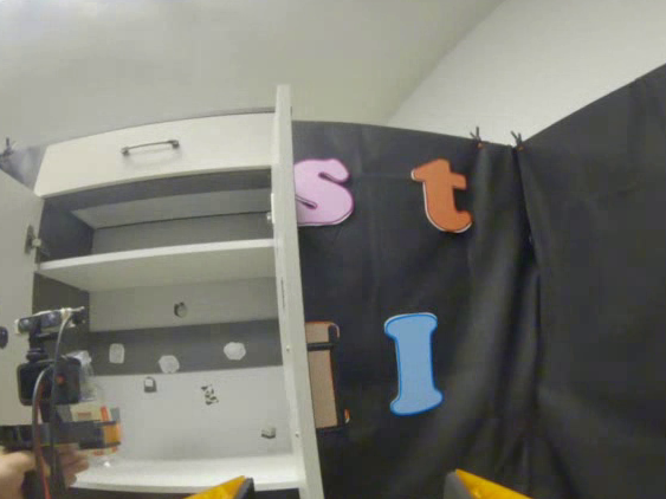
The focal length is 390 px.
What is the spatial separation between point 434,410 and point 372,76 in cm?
227.0

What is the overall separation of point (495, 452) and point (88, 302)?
120.8cm

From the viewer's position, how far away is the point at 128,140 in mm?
630

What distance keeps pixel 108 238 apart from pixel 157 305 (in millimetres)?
243

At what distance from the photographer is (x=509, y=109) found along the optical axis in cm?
144.6

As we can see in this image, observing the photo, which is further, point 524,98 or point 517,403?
point 524,98

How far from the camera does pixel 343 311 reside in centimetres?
92.8

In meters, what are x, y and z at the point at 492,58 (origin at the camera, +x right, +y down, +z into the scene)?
(0.758, -1.134, 1.564)

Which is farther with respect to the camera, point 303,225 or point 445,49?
point 445,49

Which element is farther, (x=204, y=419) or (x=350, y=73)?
(x=350, y=73)

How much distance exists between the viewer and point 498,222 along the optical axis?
1.090 metres

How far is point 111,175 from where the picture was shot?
0.601m

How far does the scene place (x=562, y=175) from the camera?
99.1 cm

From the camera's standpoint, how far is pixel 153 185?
25.11 inches

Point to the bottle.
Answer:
(91, 410)

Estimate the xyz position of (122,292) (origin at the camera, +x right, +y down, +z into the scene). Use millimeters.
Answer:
(-488, 91, 778)

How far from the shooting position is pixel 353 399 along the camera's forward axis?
2.888ft

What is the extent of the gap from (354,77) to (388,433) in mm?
2324
